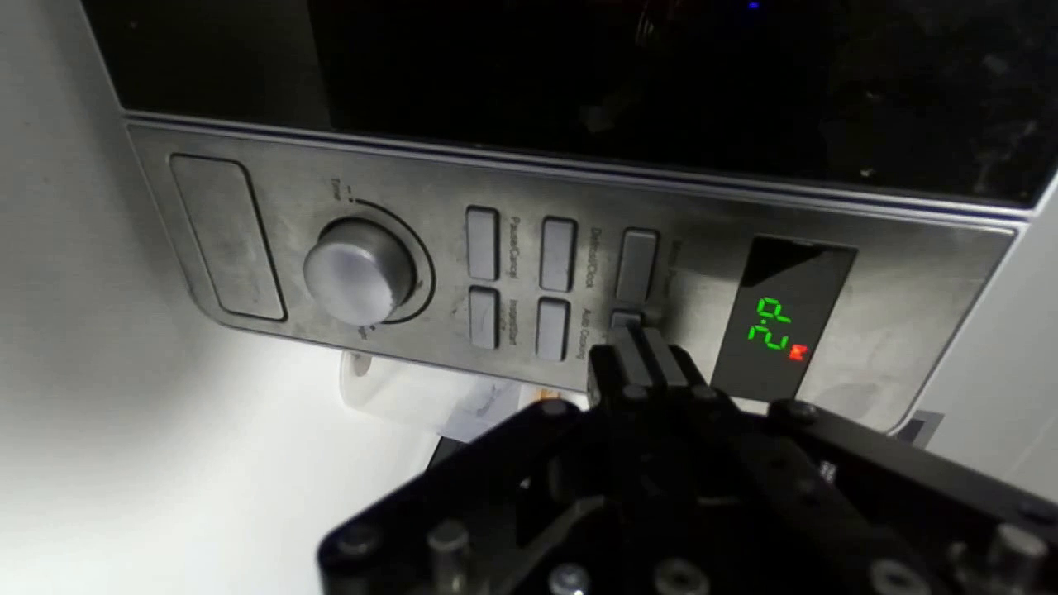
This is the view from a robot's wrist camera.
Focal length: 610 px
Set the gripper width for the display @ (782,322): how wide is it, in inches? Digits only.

0.9

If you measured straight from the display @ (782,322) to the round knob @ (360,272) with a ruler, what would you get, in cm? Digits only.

11.7

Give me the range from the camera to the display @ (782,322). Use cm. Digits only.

15.9

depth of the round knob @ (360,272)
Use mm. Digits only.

174

